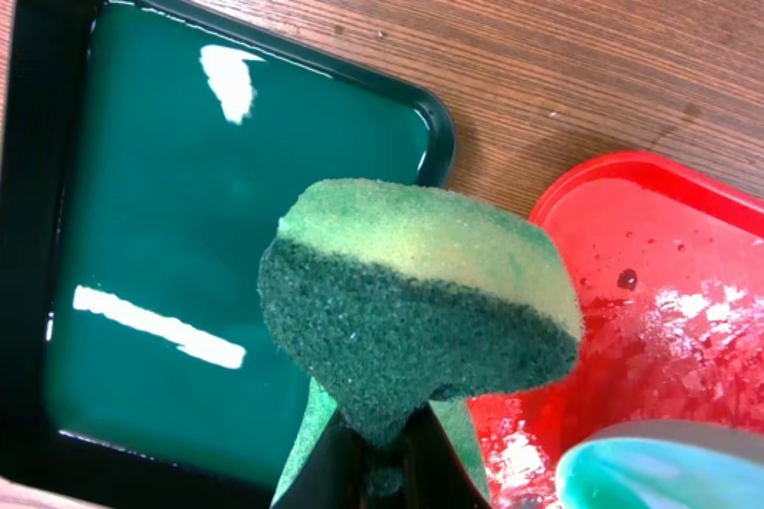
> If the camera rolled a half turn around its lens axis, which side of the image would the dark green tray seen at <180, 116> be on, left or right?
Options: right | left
right
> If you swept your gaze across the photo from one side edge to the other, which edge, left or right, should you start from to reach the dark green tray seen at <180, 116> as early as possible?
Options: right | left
left
